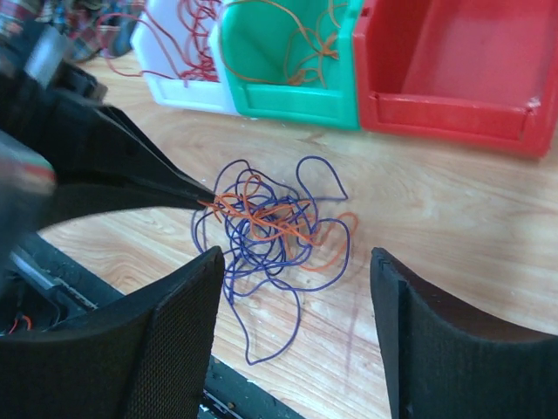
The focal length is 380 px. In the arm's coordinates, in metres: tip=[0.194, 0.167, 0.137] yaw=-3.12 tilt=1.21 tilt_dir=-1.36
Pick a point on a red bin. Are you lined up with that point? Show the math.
Red bin: pixel (462, 105)
Going straight down, the gripper lands at: (391, 285)
Gap right in the image ~ 0.064 m
Gap up in the image ~ 0.100 m
Image right, in the arm's axes = (cos(yaw), sin(yaw)) = (cos(-3.12), sin(-3.12)) = (-1.000, -0.022)
Image up, in the arm's axes = (-sin(yaw), cos(yaw)) = (0.022, -1.000)
Move = gap right * image right + gap up * image up = 0.064 * (-1.000, -0.022) + 0.100 * (0.022, -1.000) = (-0.062, -0.101) m
New position = tip + move = (0.194, 0.167) + (-0.062, -0.101) = (0.132, 0.066) m
Length of the move = sqrt((-0.062)**2 + (-0.101)**2) = 0.119 m
Lined up (within 0.02 m)? 0.119 >= 0.02, so no
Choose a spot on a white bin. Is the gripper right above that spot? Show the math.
White bin: pixel (156, 65)
Going straight down, the gripper lands at: (391, 285)
Gap right in the image ~ -0.207 m
Gap up in the image ~ 0.219 m
Image right, in the arm's axes = (cos(yaw), sin(yaw)) = (cos(-3.12), sin(-3.12)) = (-1.000, -0.022)
Image up, in the arm's axes = (-sin(yaw), cos(yaw)) = (0.022, -1.000)
Move = gap right * image right + gap up * image up = -0.207 * (-1.000, -0.022) + 0.219 * (0.022, -1.000) = (0.212, -0.214) m
New position = tip + move = (0.194, 0.167) + (0.212, -0.214) = (0.406, -0.047) m
Length of the move = sqrt(0.212**2 + (-0.214)**2) = 0.301 m
Lined up (within 0.02 m)? 0.301 >= 0.02, so no
